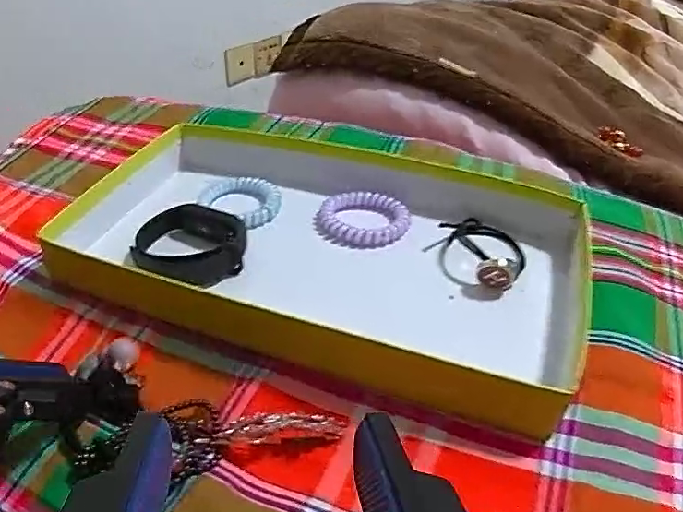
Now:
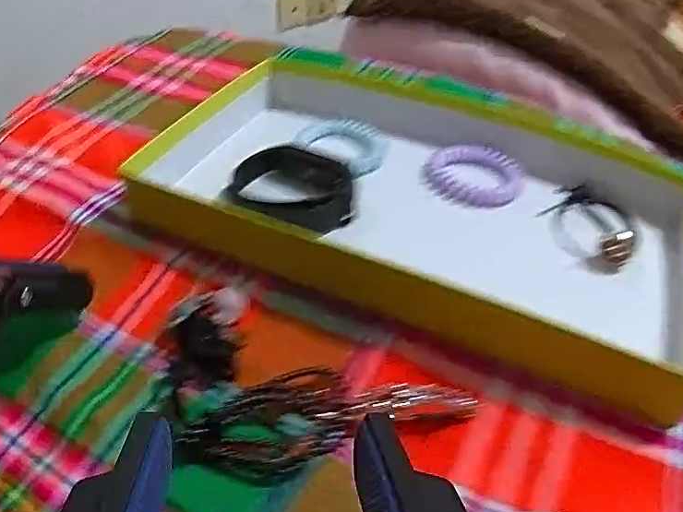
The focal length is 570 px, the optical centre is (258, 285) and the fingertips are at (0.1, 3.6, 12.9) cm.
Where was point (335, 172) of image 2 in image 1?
[228, 226]
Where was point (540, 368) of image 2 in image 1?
[405, 392]
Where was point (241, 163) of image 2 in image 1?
[145, 224]
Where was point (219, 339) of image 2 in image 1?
[124, 384]
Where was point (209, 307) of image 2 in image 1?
[109, 357]
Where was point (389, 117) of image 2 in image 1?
[289, 170]
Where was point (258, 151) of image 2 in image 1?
[162, 212]
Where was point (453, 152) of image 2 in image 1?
[344, 199]
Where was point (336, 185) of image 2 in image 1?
[226, 239]
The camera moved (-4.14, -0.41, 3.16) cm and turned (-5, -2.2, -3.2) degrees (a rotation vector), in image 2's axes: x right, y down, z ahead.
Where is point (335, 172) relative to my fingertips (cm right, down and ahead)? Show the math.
In image 1: (228, 226)
Lens distortion: small
With the camera's turn undone = (228, 226) rotated by (5, 2.2, 3.2) degrees = (254, 174)
Disparity in x = 254 - 335 = -81 px
Pixels from centre = 254 - 258 = -4 px
Depth = (focal length · move right - pixels from centre · move ahead) / disparity = (570 · (-4.14) - (-4) · 3.16) / (-81) = (-2359.8 - (-12.64)) / (-81) = -2347.16 / (-81) = 29.0 cm
Right of the camera ≈ 4.0 cm
Down from the camera ≈ -5.9 cm
From the fingertips = (right, down, depth) - fingertips = (4.0, -5.9, 29.0) - (0.1, 3.6, 12.9) = (3.9, -9.5, 16.1) cm
Between the fingers? no
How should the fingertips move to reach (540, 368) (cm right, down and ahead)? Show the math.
In image 1: (405, 392)
Lens distortion: too large to triangulate
Depth ≈ 20.2 cm
Right of the camera ≈ 11.0 cm
Down from the camera ≈ 3.2 cm
From the fingertips = (right, down, depth) - fingertips = (11.0, 3.2, 20.2) - (0.1, 3.6, 12.9) = (10.9, -0.4, 7.3) cm
Between the fingers? no
